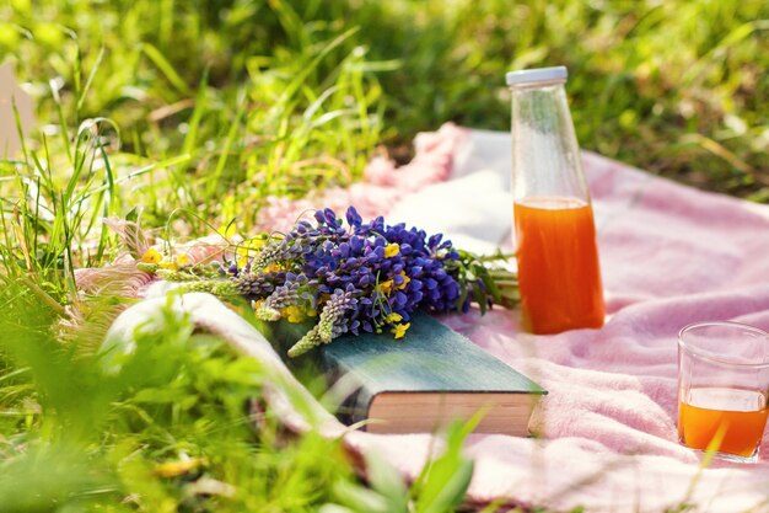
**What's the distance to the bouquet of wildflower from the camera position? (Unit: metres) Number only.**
1.24

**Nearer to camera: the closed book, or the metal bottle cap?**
closed book

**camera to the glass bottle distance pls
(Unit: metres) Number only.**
1.42

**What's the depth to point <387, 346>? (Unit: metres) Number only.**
1.22

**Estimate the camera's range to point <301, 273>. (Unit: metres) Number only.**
1.23

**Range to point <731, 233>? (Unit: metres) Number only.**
1.79

